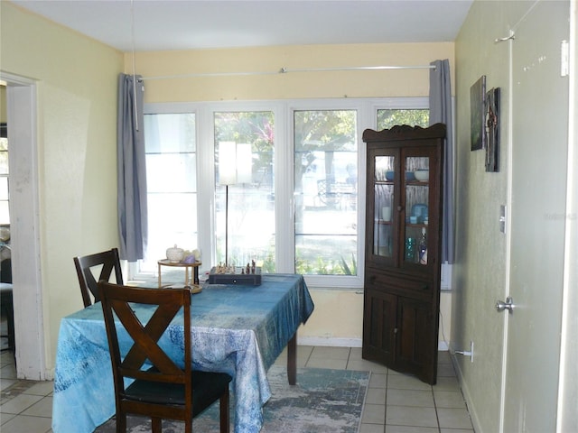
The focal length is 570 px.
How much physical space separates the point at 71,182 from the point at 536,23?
3.35 m

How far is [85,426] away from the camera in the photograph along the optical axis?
2998 millimetres

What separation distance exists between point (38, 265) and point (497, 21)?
3271mm

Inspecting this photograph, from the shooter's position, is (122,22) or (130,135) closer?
(122,22)

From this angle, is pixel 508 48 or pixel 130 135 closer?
pixel 508 48

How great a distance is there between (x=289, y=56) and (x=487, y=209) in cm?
238

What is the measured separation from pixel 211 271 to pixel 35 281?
51.2 inches

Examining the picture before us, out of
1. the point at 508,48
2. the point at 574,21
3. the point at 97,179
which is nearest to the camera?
the point at 574,21

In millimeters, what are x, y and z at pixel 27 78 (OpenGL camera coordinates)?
(-1743, 918, -3768)

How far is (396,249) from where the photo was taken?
4.16 meters

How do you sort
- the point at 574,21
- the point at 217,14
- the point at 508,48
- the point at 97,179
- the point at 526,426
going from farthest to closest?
the point at 97,179
the point at 217,14
the point at 508,48
the point at 526,426
the point at 574,21

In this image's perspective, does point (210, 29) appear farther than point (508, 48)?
Yes

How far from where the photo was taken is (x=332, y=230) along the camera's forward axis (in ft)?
15.8

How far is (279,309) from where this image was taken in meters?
3.08

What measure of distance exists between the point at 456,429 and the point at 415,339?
2.88 feet

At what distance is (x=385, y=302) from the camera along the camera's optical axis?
4.28 meters

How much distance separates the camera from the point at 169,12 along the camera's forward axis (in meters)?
3.77

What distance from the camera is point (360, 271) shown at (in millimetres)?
4793

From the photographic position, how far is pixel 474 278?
3.46m

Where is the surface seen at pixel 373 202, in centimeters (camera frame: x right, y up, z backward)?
(64, 11, -430)

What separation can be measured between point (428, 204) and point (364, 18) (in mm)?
1367

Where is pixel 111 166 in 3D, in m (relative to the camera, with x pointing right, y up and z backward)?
(-1.50, 0.42, -4.79)

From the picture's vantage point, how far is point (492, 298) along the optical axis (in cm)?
287
